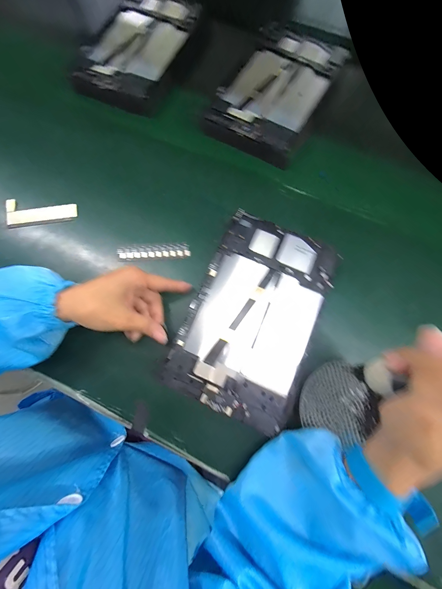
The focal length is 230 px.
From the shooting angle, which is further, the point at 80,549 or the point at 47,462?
the point at 47,462

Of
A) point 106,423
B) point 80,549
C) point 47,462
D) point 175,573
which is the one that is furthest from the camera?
point 106,423

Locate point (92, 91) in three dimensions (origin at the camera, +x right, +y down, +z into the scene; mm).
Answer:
(-212, -334, 373)

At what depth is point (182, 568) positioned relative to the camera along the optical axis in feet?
0.72

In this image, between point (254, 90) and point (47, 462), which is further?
point (254, 90)

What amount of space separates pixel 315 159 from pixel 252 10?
721 mm

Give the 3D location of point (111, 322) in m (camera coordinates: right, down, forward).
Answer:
(-0.115, 0.029, 0.237)

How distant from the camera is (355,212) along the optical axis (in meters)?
0.35

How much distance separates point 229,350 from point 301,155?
1.026 feet

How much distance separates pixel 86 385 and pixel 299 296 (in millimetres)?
296

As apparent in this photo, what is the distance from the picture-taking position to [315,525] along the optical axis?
199mm

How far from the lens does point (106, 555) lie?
188 mm

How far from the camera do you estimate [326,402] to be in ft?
0.90

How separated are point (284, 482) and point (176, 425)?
14.5 centimetres

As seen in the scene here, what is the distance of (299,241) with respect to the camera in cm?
29.7

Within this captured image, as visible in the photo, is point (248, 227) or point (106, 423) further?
point (106, 423)

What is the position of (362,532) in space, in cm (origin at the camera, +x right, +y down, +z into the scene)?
(10.9, 18.4, 17.4)

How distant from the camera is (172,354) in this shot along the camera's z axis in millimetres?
268

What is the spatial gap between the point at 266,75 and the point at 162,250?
0.34 meters

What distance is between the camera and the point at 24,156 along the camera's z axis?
1.983ft

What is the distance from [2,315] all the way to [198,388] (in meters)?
0.20

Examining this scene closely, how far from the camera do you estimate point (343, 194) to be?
35.6 cm

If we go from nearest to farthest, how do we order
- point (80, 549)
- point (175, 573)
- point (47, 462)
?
point (80, 549), point (175, 573), point (47, 462)
